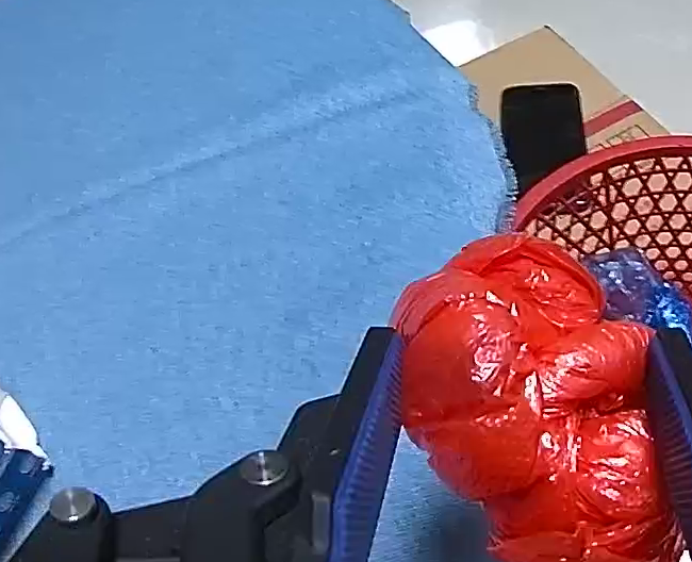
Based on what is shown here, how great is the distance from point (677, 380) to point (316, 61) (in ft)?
1.128

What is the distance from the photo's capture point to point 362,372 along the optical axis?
4.18 inches

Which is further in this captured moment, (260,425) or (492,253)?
(260,425)

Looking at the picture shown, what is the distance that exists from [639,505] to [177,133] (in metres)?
0.356

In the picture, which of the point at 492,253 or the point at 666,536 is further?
the point at 492,253

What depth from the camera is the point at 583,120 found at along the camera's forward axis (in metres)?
0.527

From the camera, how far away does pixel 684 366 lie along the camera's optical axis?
3.74 inches

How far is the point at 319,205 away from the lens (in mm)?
325

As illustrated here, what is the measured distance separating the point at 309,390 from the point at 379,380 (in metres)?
0.173

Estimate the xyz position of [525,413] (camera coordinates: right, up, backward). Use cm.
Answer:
(2.7, -2.1, -10.0)

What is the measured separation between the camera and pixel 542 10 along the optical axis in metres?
1.259

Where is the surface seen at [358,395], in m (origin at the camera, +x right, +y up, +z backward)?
(0.001, -0.018, -0.101)

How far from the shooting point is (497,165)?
330mm

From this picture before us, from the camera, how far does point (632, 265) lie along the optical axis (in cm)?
36.7

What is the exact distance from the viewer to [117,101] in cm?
43.5

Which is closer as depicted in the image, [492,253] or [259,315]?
[492,253]

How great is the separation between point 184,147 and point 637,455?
33.6 cm

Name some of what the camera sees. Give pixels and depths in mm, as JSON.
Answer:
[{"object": "bench", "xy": [117, 194], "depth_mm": 378}, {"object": "red plastic bag", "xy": [543, 407], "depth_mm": 101}]
